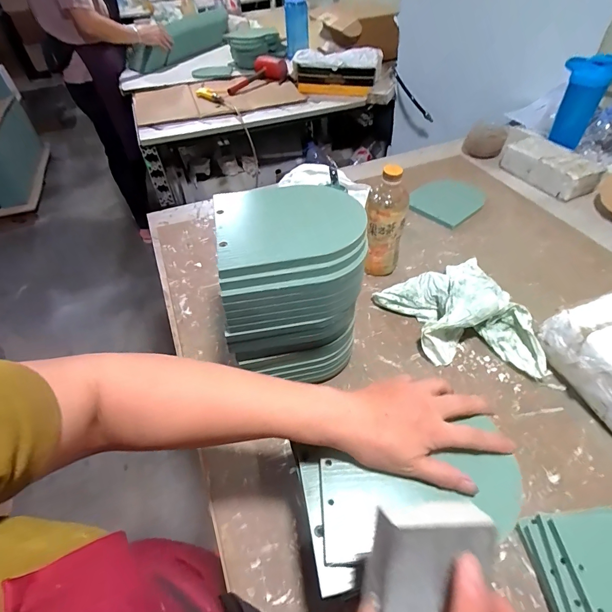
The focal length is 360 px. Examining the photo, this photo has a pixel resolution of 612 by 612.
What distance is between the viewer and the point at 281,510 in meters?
0.422

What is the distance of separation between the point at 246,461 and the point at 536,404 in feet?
1.324

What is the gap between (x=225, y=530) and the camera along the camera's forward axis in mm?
402

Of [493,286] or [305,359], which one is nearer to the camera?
[305,359]

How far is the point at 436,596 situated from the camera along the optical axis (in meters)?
0.201

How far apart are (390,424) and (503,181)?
892mm

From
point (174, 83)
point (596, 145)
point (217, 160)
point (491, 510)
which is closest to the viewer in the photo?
point (491, 510)

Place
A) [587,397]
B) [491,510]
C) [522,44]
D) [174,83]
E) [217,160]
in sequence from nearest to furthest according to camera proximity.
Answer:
1. [491,510]
2. [587,397]
3. [522,44]
4. [174,83]
5. [217,160]

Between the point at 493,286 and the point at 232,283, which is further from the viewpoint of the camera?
the point at 493,286

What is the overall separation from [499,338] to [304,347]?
320 millimetres

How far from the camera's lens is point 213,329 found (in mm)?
628

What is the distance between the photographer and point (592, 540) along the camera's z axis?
0.350 m

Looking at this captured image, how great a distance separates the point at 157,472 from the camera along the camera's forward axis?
4.386 feet

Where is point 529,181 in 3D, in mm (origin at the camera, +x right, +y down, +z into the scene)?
(563, -313, 907)

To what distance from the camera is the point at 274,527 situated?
40.8 centimetres

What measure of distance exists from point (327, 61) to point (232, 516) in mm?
1544

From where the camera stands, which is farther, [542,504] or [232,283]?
[542,504]

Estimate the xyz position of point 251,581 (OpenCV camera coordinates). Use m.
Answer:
(-0.057, 0.286, 0.373)

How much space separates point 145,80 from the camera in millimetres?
1865

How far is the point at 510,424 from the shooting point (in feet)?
1.589

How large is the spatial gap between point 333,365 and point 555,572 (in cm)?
31.6

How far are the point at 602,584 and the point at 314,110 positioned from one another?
1489 millimetres

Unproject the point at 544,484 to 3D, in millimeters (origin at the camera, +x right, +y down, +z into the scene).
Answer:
(286, 214, 431)
